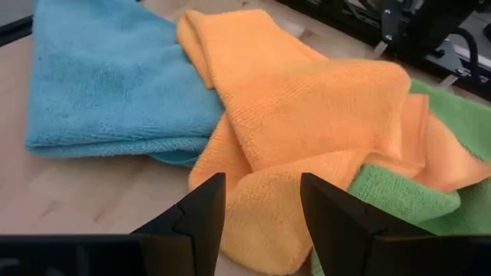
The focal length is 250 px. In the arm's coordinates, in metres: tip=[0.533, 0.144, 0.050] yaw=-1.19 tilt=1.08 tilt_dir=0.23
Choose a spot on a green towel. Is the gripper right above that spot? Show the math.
Green towel: at (454, 213)
Going straight down, the gripper lands at: (248, 208)
Offset right in the image ≈ 0.154 m
Offset up in the image ≈ 0.017 m, ignoring height (the point only appears below the landing spot because of the viewpoint)
Image right, in the arm's axes = (cos(yaw), sin(yaw)) = (cos(-1.19), sin(-1.19)) = (0.372, -0.928)
Image up, in the arm's axes = (-sin(yaw), cos(yaw)) = (0.928, 0.372)
Move = offset right × image right + offset up × image up = 0.154 × (0.372, -0.928) + 0.017 × (0.928, 0.372) = (0.073, -0.137) m
New position = tip + move = (0.533, 0.144) + (0.073, -0.137) = (0.606, 0.007) m
Distance to move = √(0.073² + (-0.137)²) = 0.155 m
Lined up (within 0.02 m)? 0.155 ≥ 0.02, so no
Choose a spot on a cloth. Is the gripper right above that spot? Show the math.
Cloth: at (121, 102)
Going straight down, the gripper lands at: (248, 208)
Offset right in the image ≈ -0.079 m
Offset up in the image ≈ 0.058 m
Image right, in the arm's axes = (cos(yaw), sin(yaw)) = (cos(-1.19), sin(-1.19)) = (0.372, -0.928)
Image up, in the arm's axes = (-sin(yaw), cos(yaw)) = (0.928, 0.372)
Move = offset right × image right + offset up × image up = -0.079 × (0.372, -0.928) + 0.058 × (0.928, 0.372) = (0.024, 0.095) m
New position = tip + move = (0.533, 0.144) + (0.024, 0.095) = (0.557, 0.239) m
Distance to move = √(0.024² + 0.095²) = 0.098 m
Lined up (within 0.02 m)? 0.098 ≥ 0.02, so no
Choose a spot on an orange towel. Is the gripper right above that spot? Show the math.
Orange towel: at (323, 116)
Going straight down, the gripper lands at: (248, 208)
Offset right in the image ≈ 0.044 m
Offset up in the image ≈ 0.058 m
Image right, in the arm's axes = (cos(yaw), sin(yaw)) = (cos(-1.19), sin(-1.19)) = (0.372, -0.928)
Image up, in the arm's axes = (-sin(yaw), cos(yaw)) = (0.928, 0.372)
Move = offset right × image right + offset up × image up = 0.044 × (0.372, -0.928) + 0.058 × (0.928, 0.372) = (0.070, -0.019) m
New position = tip + move = (0.533, 0.144) + (0.070, -0.019) = (0.603, 0.125) m
Distance to move = √(0.070² + (-0.019)²) = 0.073 m
Lined up (within 0.02 m)? 0.073 ≥ 0.02, so no
